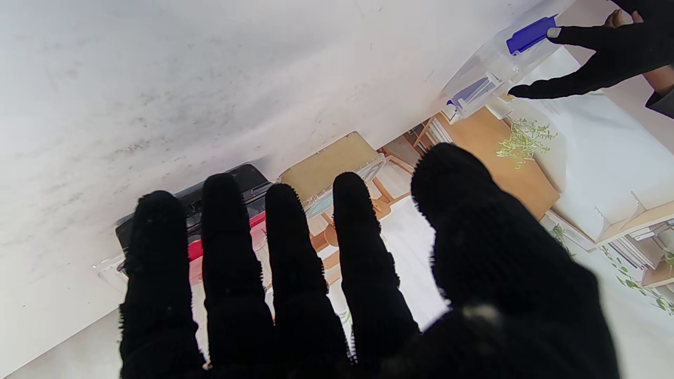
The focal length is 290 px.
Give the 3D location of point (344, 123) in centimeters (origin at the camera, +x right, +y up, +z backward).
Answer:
(2.2, 8.9, -36.4)

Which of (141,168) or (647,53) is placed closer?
(141,168)

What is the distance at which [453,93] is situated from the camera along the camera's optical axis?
1.780 feet

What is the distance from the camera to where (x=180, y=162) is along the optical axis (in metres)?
0.213

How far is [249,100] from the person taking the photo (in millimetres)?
202

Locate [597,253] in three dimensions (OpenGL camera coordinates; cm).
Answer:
(72.4, -15.9, -75.9)

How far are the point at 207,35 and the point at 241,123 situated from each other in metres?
0.086

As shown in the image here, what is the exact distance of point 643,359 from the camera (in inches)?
26.51

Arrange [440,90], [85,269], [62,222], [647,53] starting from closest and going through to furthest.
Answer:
[62,222], [85,269], [647,53], [440,90]

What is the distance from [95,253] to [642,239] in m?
1.199

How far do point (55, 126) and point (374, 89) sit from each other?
283mm

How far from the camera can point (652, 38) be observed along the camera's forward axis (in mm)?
335

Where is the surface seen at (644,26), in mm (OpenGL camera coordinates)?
(383, 203, -337)

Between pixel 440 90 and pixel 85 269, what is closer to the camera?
pixel 85 269

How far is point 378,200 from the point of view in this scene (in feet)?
2.214

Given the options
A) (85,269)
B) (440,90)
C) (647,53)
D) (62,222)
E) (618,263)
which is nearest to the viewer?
(62,222)

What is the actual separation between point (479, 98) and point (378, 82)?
0.274m

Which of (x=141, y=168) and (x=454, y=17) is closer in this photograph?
(x=141, y=168)

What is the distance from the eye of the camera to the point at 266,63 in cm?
18.1

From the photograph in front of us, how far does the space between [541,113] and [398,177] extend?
0.522 m

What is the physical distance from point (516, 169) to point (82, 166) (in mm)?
938

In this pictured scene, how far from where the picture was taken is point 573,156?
0.833 m

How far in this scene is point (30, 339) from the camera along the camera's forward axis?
308 millimetres
